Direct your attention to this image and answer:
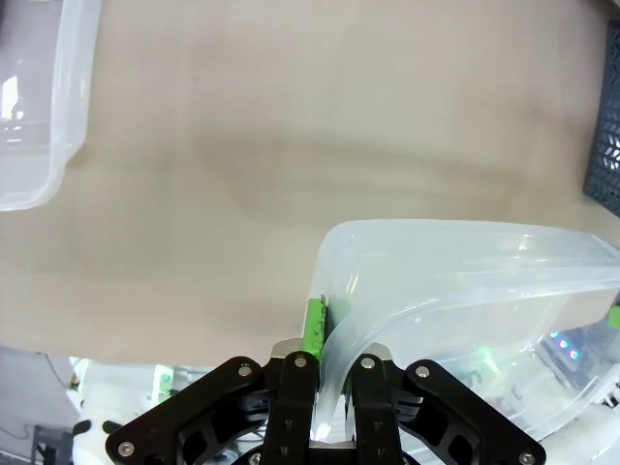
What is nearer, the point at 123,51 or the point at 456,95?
the point at 123,51

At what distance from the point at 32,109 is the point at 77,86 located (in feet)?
0.188

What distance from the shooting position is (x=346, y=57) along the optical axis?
0.289 m

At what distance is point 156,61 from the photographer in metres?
0.259

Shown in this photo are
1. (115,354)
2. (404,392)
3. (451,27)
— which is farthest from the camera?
(115,354)

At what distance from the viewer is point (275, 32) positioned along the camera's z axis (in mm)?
268

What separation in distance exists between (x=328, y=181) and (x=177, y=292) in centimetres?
20.0

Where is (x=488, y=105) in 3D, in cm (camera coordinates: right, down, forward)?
(19.5, -14.5, 33.2)

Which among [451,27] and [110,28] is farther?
[451,27]

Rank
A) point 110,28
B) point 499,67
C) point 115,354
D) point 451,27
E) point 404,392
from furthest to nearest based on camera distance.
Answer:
point 115,354 > point 499,67 > point 451,27 > point 110,28 > point 404,392

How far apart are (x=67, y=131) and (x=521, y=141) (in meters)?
0.491

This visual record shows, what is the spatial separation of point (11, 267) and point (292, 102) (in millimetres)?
373

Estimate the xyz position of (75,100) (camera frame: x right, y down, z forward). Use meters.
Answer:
(-0.216, -0.126, 0.255)

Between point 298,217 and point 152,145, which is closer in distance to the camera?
point 152,145

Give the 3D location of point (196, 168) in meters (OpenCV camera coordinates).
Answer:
(-0.105, -0.064, 0.309)

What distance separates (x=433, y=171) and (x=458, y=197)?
4.9cm

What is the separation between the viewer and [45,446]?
5.473ft

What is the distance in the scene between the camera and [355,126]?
0.319 metres

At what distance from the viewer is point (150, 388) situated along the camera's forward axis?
0.513 metres

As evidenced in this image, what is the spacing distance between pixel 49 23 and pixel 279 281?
14.22 inches

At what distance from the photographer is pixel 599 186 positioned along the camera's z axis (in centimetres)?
37.3

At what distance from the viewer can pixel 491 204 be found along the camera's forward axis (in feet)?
1.278

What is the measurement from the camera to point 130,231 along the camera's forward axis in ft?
1.058
